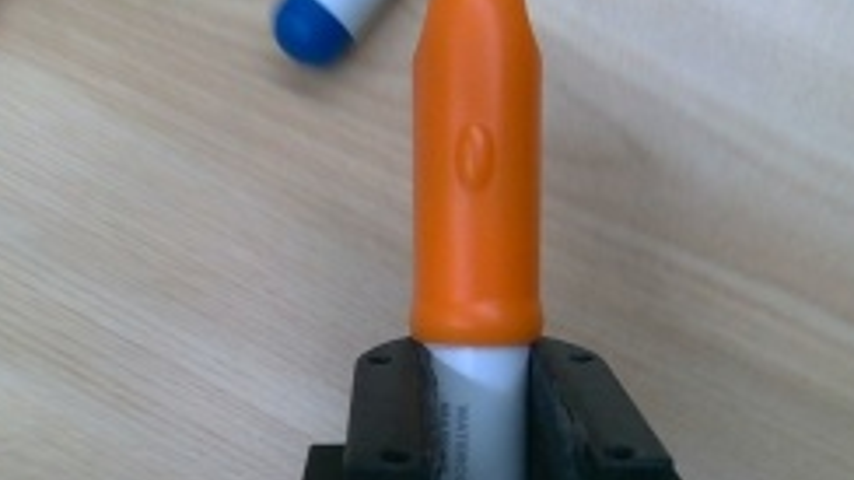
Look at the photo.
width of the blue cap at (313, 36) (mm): 13
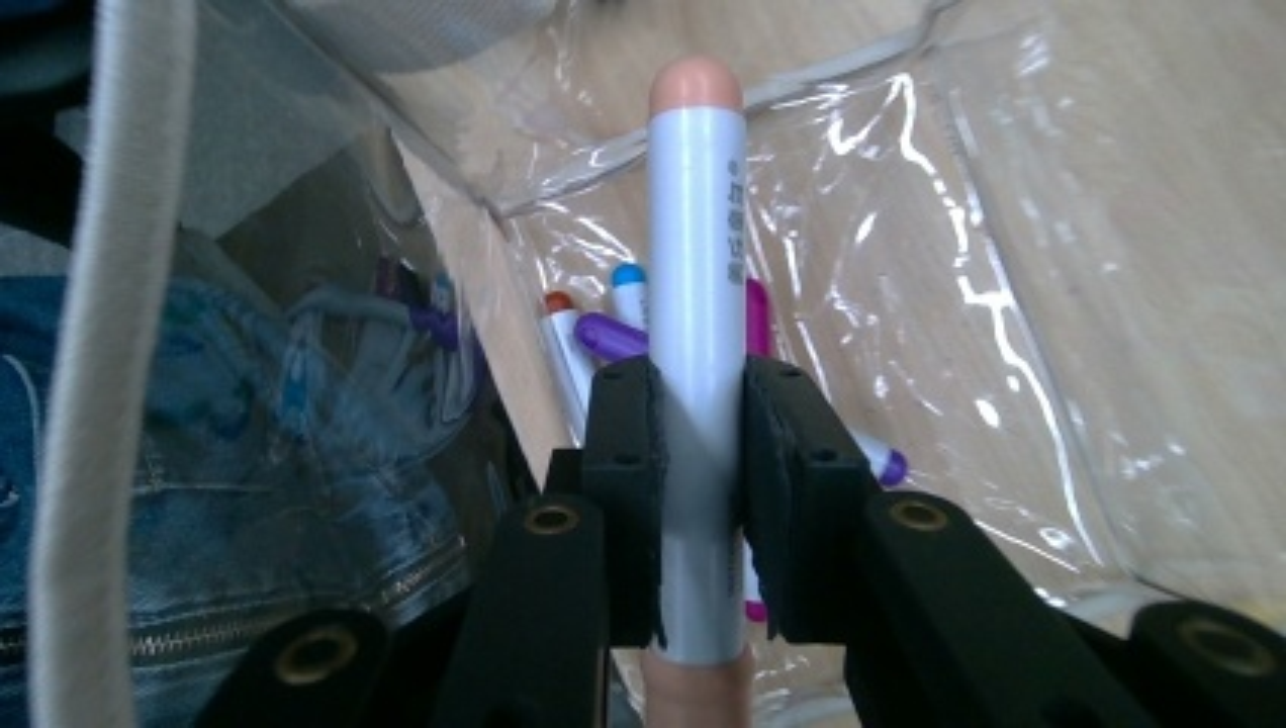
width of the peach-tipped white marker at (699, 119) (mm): 14
